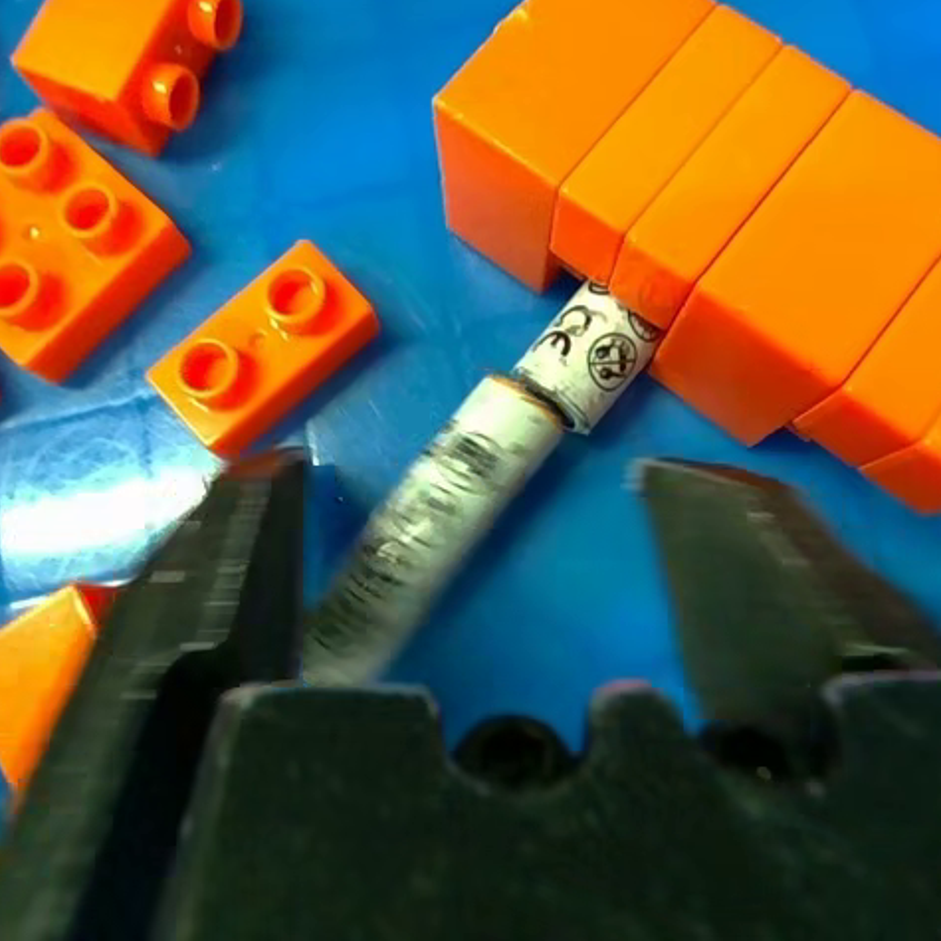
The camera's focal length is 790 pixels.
**Question:** Give your best guess for how wide the long orange block is. Give it in cm. Return JSON.
**Answer:** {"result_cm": 2.0}

**Question:** Depth estimate for the long orange block, please. Give it in cm. Return JSON.
**Answer:** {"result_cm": 9.0}

**Question:** the depth at the blue bin in cm? Return JSON.
**Answer:** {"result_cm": 12.9}

